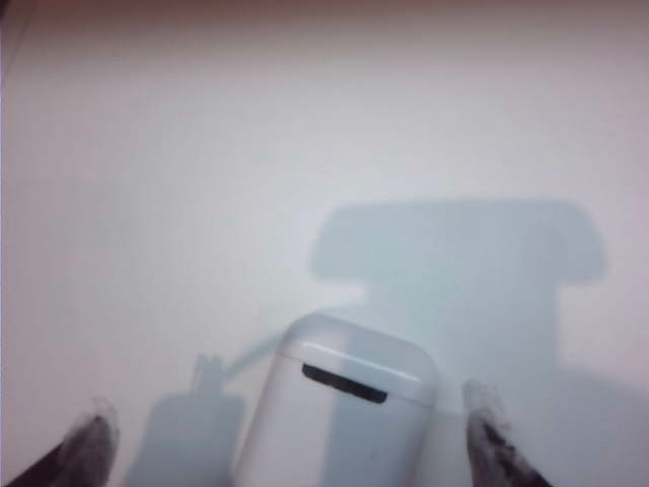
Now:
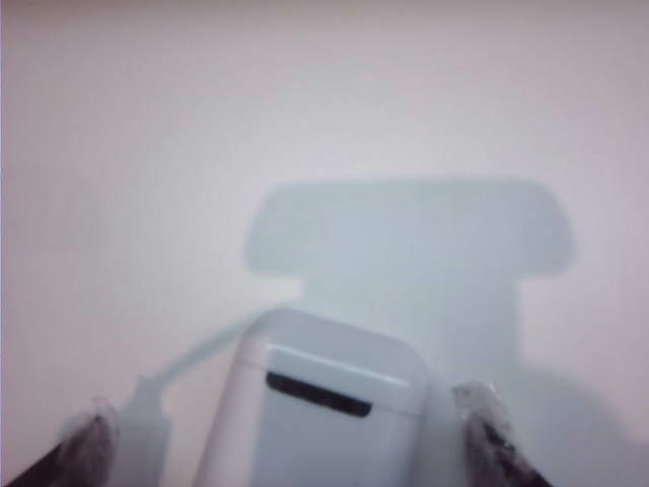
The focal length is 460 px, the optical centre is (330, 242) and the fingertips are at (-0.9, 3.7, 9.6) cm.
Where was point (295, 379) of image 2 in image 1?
[325, 371]
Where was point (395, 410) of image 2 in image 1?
[407, 399]
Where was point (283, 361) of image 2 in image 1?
[316, 356]
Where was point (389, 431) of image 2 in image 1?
[401, 416]
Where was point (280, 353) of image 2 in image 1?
[314, 349]
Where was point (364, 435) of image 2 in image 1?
[380, 418]
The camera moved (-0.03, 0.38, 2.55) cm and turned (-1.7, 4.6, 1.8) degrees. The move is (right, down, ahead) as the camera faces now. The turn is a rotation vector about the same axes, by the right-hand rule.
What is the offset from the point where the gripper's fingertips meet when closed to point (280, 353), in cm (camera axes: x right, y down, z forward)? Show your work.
Same point in image 1: (314, 349)
Lens distortion: too large to triangulate
Depth by eye ≈ 9.6 cm
Right of the camera = (x - centre x) * depth / focal length = (280 - 330) * 9.6 / 460 = -1.0 cm
Down from the camera = (y - centre y) * depth / focal length = (353 - 242) * 9.6 / 460 = 2.3 cm
Offset = (right, down, depth) - fingertips = (-1.0, 2.3, 9.6) - (-0.9, 3.7, 9.6) = (-0.1, -1.4, 0.0) cm
Between the fingers? maybe
